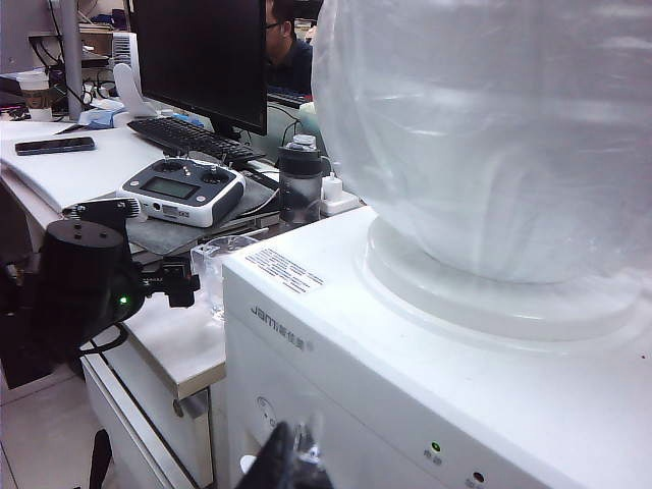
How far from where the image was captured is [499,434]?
0.714 ft

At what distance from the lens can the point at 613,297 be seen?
11.50 inches

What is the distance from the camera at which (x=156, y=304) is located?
654mm

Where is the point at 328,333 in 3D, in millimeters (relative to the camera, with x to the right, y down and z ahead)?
(-2, 55, 283)

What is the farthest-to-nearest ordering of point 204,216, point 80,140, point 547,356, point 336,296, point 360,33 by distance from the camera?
1. point 80,140
2. point 204,216
3. point 336,296
4. point 547,356
5. point 360,33

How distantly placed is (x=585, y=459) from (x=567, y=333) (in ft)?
0.280

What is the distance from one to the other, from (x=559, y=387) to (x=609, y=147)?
12.6 centimetres

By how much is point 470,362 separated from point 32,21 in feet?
5.881

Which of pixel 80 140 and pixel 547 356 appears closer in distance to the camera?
pixel 547 356

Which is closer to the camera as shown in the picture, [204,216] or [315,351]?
[315,351]

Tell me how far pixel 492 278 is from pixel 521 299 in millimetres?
21

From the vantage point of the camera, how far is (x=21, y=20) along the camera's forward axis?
1.459 metres

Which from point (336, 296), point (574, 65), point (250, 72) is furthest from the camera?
point (250, 72)

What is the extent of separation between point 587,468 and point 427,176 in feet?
0.490

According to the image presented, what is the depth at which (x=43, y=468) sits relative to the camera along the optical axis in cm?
124.0

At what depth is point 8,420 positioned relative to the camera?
1377mm

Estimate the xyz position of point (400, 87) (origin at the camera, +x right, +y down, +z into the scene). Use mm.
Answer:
(34, -76, 226)

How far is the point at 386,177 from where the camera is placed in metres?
0.254

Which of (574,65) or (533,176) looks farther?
(533,176)

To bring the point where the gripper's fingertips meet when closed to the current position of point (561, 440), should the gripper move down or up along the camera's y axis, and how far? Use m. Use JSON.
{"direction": "down", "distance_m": 0.054}

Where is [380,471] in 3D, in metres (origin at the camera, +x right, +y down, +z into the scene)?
(0.029, 0.134, 0.273)

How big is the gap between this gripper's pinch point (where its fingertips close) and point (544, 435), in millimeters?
171

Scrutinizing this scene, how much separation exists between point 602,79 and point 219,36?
0.935 m

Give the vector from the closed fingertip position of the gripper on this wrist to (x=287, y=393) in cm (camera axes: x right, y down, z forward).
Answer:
(-2.2, 7.0, 23.3)

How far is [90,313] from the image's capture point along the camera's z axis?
0.407 metres

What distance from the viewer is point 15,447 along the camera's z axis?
129.2 centimetres

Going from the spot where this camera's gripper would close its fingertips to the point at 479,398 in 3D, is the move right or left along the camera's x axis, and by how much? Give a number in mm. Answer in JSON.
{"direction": "right", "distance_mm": 84}
